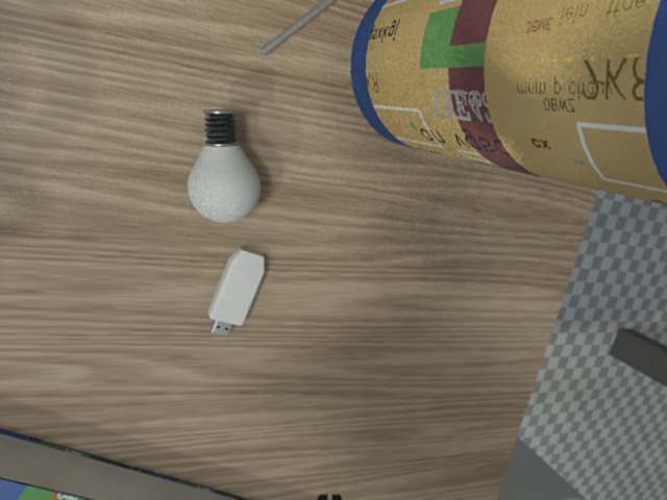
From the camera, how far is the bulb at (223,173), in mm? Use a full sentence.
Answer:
The depth of the bulb at (223,173) is 164 millimeters.
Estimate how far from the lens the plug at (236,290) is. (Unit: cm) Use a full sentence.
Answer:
The distance from the camera to the plug at (236,290) is 19.7 centimeters.
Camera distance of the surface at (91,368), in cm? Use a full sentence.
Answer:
The range from the camera to the surface at (91,368) is 19.2 centimeters.
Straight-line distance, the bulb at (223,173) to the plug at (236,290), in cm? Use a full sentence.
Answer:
The segment joining the bulb at (223,173) and the plug at (236,290) has a length of 5.4 centimeters.
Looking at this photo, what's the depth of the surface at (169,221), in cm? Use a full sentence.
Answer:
The surface at (169,221) appears at a camera distance of 18.6 centimeters.
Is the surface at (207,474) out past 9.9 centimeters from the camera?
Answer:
yes
